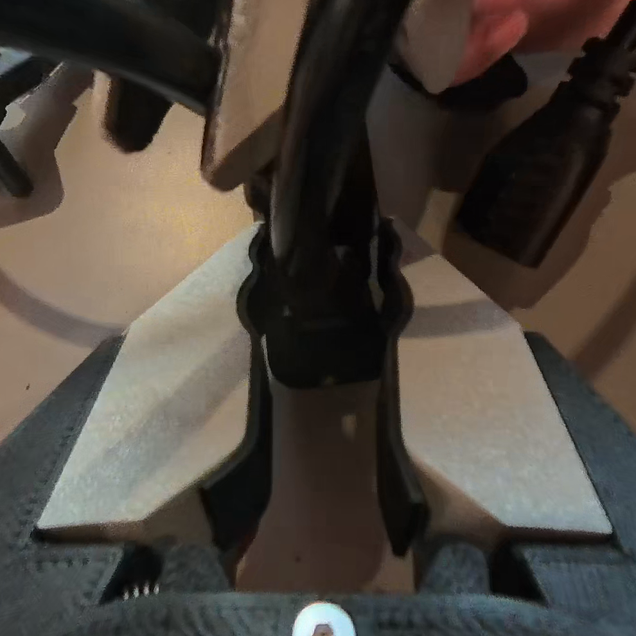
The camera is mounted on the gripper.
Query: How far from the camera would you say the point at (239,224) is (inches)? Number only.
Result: 7.2
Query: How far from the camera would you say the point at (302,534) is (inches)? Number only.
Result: 6.6
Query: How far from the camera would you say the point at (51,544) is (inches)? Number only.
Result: 2.6
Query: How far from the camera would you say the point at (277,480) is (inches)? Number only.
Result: 6.7
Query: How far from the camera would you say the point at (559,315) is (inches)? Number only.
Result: 6.9
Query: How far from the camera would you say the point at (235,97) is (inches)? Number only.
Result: 2.5
